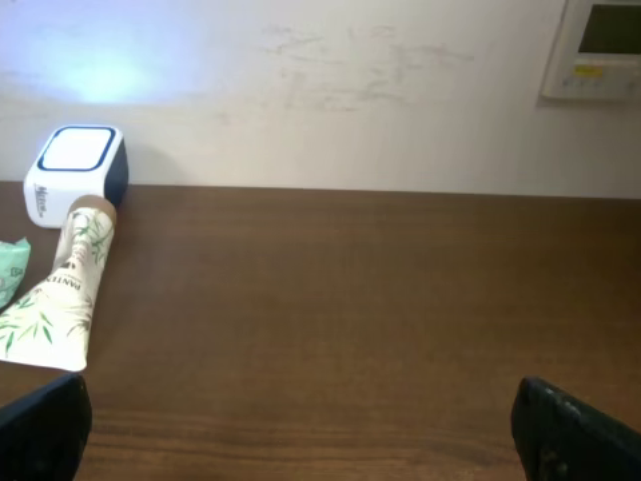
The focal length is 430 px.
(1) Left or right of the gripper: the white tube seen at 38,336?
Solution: It's left for the white tube seen at 38,336.
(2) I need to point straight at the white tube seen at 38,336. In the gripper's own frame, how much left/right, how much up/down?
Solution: It's 7in left and 5in down in the gripper's frame.
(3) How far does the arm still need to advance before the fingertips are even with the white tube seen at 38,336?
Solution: Approx. 7in.
